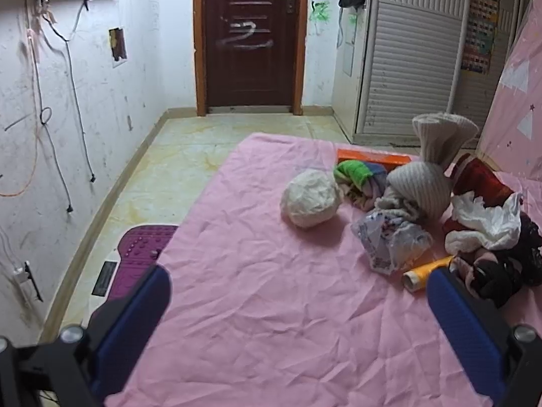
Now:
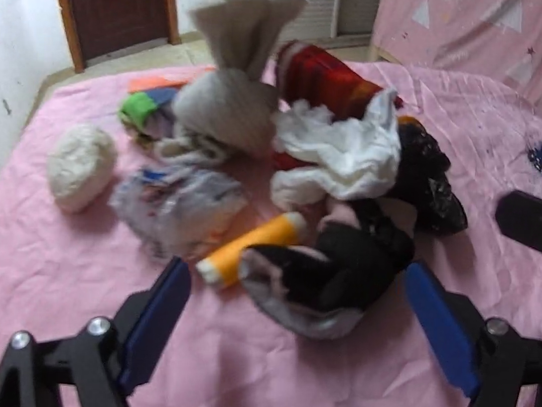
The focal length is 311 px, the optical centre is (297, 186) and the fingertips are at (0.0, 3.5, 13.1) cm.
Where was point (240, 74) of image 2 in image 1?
[439, 168]
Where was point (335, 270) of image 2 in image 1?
[488, 280]
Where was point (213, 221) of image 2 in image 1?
[414, 252]
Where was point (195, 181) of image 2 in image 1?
[405, 226]
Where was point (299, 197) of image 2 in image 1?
[463, 247]
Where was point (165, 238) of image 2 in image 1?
[391, 254]
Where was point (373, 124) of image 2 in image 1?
[508, 211]
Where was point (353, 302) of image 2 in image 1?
[495, 298]
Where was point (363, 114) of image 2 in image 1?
[503, 205]
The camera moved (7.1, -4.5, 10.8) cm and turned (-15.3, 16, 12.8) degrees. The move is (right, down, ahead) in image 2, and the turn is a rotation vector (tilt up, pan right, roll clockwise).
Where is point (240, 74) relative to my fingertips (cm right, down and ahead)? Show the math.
Match in image 1: (439, 168)
Lens distortion: too large to triangulate
Estimated depth ≈ 16.2 cm
Right of the camera ≈ -3.2 cm
Down from the camera ≈ -6.2 cm
From the fingertips = (right, down, depth) - fingertips = (-3.2, -6.2, 16.2) - (0.0, 3.5, 13.1) = (-3.2, -9.7, 3.1) cm
Between the fingers? no
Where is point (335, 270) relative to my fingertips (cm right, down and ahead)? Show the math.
Match in image 1: (488, 280)
Lens distortion: too large to triangulate
Estimated depth ≈ 11.5 cm
Right of the camera = (x - centre x) * depth / focal length = (335 - 297) * 11.5 / 311 = 1.4 cm
Down from the camera = (y - centre y) * depth / focal length = (270 - 186) * 11.5 / 311 = 3.1 cm
From the fingertips = (right, down, depth) - fingertips = (1.4, 3.1, 11.5) - (0.0, 3.5, 13.1) = (1.4, -0.4, -1.6) cm
Between the fingers? yes
